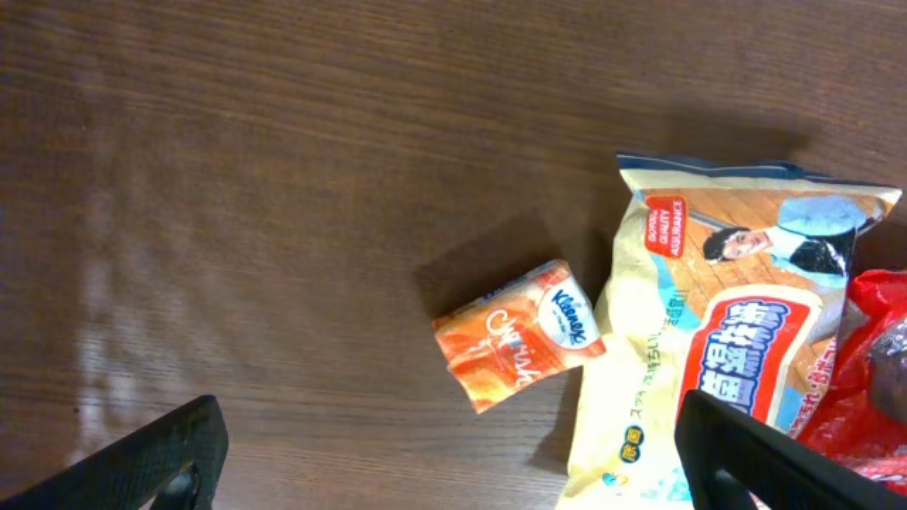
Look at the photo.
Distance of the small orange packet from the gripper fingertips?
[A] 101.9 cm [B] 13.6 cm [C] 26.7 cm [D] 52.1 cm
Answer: [B] 13.6 cm
